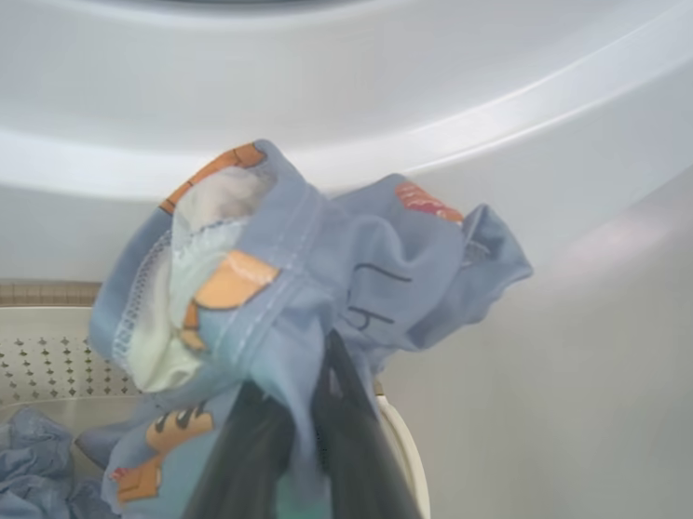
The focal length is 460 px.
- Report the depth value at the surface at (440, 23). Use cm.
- Depth: 17.2 centimeters.
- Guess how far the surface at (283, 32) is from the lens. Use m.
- It's about 0.164 meters away.
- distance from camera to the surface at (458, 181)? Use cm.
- Maybe 21.9 centimeters.
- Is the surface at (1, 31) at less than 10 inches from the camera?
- yes
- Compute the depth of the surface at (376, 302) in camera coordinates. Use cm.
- I'd estimate 9.9 centimeters.
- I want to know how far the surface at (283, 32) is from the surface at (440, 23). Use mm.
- Roughly 56 millimeters in a straight line.
